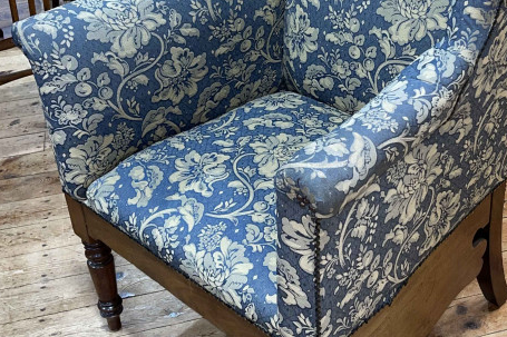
1. How far back from the lens is the chair seat cushion at (216, 198) in meters? Number only.
1.87
2. Work out how far the wing chair at (338, 25) is from the camera's viewpoint. (in meters) Number only.
2.05
